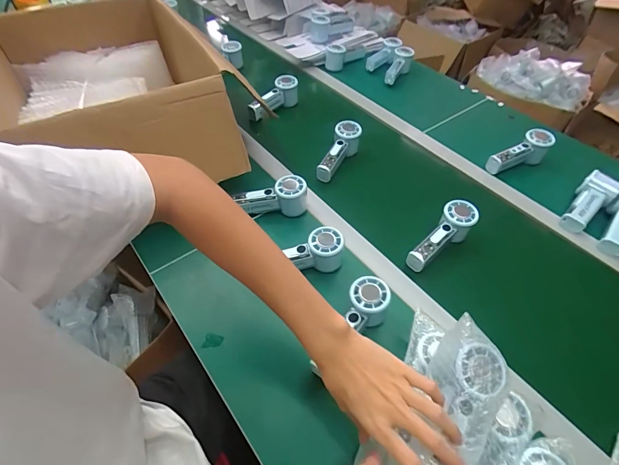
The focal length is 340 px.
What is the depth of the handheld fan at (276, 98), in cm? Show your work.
Edges: (248, 106), (297, 85)
True size ≈ 13.8 cm
Size in pixels = √((297 - 248)² + (106 - 85)²) = 53 px
Depth = focal length · true size / size in pixels = 340 · 13.8 / 53 = 88.5 cm
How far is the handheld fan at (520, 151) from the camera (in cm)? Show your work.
Edges: (492, 174), (553, 133)
True size ≈ 16.1 cm
Size in pixels = √((553 - 492)² + (174 - 133)²) = 73 px
Depth = focal length · true size / size in pixels = 340 · 16.1 / 73 = 75.0 cm
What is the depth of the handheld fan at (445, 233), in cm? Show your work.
Edges: (470, 202), (416, 272)
True size ≈ 15.7 cm
Size in pixels = √((470 - 416)² + (272 - 202)²) = 88 px
Depth = focal length · true size / size in pixels = 340 · 15.7 / 88 = 60.7 cm
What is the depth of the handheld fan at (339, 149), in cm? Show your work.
Edges: (353, 120), (325, 183)
True size ≈ 15.0 cm
Size in pixels = √((353 - 325)² + (183 - 120)²) = 69 px
Depth = focal length · true size / size in pixels = 340 · 15.0 / 69 = 73.9 cm
